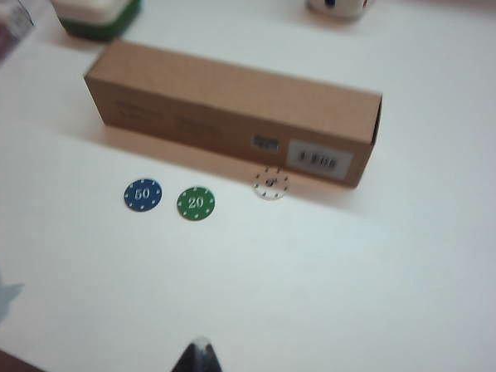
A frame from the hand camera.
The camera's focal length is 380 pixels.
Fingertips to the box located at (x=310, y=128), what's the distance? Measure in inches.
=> 10.8
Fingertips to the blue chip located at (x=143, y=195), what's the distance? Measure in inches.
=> 12.0
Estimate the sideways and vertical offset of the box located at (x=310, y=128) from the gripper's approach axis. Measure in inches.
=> 2.8 to the right; 1.6 down
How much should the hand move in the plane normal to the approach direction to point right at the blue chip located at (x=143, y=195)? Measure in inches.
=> 3.6 to the left; 4.6 down
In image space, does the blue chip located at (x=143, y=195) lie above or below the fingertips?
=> above
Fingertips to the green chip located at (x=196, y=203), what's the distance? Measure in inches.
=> 11.3
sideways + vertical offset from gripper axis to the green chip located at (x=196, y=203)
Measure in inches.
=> 1.4 to the left; 4.7 down
